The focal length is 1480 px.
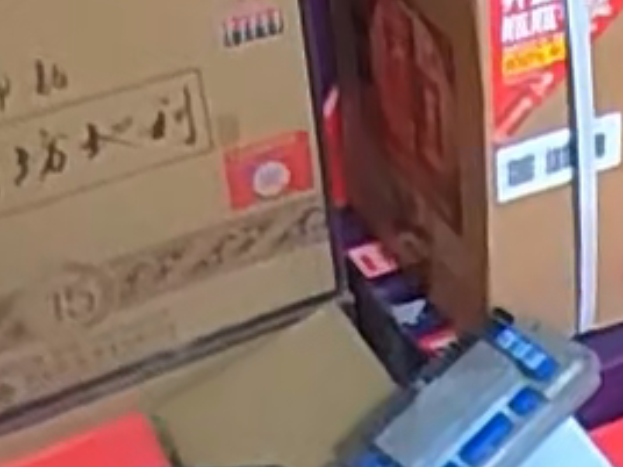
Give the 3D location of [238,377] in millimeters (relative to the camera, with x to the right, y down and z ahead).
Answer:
(-49, 99, 1056)

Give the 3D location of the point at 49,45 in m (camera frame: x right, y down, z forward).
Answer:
(-0.149, -0.109, 0.878)

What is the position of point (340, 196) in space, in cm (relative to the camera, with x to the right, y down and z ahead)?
(2.2, -2.7, 109.6)

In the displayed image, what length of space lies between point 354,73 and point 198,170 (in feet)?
0.413

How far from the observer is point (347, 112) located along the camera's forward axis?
3.419 ft

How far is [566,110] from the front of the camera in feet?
2.871

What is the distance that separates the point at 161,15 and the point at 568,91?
9.73 inches

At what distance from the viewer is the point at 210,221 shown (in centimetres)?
100.0

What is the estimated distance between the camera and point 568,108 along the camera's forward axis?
2.866ft

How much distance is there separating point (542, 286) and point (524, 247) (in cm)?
3.5

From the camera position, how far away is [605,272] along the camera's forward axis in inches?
38.21

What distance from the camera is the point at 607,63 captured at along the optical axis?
0.875 metres

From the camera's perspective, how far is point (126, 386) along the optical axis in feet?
3.427

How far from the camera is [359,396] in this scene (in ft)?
3.415

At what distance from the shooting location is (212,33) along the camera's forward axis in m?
0.920

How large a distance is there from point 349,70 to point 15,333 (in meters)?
0.275
